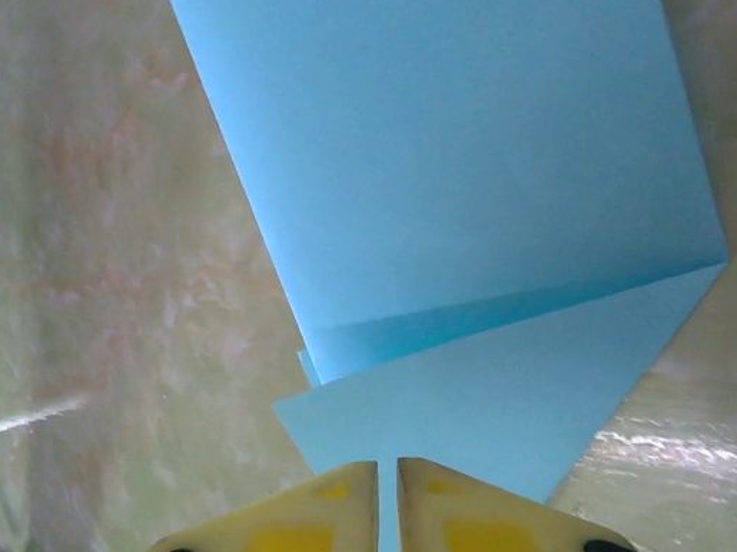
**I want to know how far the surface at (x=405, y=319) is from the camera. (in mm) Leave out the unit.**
137

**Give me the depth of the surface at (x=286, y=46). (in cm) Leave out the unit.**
13.3

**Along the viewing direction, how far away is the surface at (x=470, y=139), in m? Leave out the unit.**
0.120

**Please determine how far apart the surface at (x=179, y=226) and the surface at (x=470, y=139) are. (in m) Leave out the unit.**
0.124

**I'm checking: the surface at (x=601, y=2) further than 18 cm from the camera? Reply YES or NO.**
NO

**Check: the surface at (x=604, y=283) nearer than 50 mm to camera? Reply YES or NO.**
NO

